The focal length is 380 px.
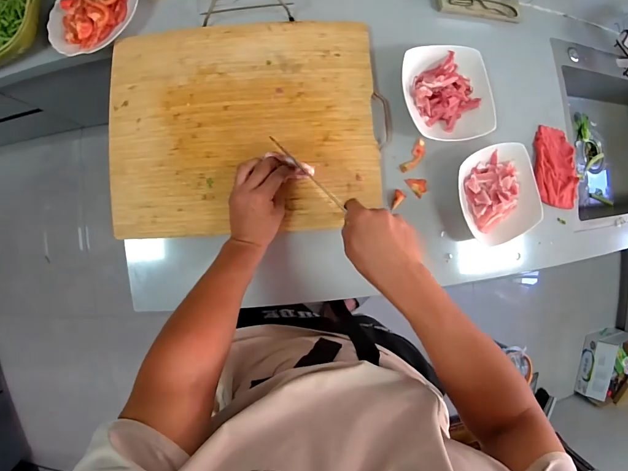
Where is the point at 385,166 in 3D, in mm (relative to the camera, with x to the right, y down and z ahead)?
(121, -117, 629)

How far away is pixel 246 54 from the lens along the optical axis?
1.871 ft

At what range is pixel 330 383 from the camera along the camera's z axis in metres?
0.381

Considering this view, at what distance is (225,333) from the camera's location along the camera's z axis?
43.1 centimetres

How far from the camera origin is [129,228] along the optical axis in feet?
1.915

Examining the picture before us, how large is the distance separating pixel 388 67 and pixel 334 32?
117 millimetres

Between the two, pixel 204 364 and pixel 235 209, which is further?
pixel 235 209

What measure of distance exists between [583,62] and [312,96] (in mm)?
671

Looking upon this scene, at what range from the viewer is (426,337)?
16.20 inches

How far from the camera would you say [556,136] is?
65.4cm

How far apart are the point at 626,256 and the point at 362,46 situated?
6.271 feet

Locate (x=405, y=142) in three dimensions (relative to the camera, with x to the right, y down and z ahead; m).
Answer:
(0.158, -0.159, 0.624)

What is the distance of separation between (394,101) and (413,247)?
11.40 inches

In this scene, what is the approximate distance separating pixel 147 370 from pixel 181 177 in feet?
1.110

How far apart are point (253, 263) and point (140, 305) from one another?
0.827ft

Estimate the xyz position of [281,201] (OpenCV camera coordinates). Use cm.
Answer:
(-4.9, -5.2, 56.5)

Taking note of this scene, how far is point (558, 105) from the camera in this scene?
2.164 feet

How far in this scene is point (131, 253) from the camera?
1987 mm

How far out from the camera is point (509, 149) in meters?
0.611
